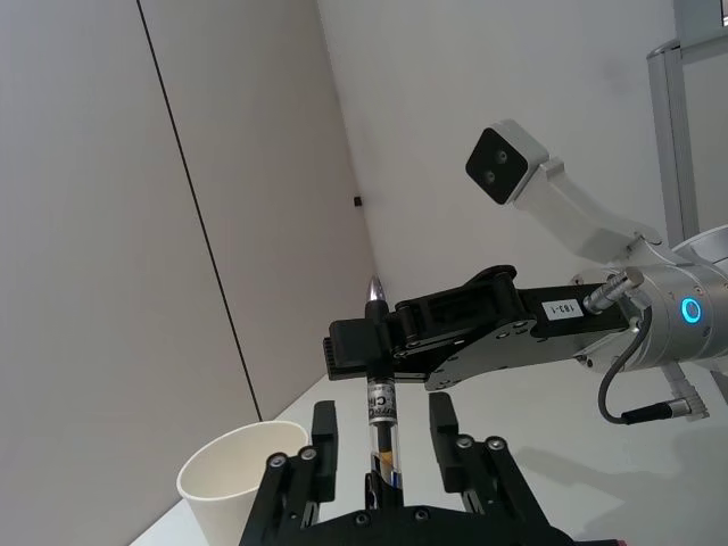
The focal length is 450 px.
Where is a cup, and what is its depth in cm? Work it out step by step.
Pixel: (221, 477)
Endpoints: (198, 522), (267, 422)
Apparent size = sqrt((267 - 198)^2 + (522 - 422)^2) = 121 px
Real size ≈ 8.2 cm
Distance from the camera = focal length * real size / apparent size = 450 * 8.2 / 121 = 30.5 cm
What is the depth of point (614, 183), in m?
0.693
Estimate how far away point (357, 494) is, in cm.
42.1
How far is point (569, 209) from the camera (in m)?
0.285
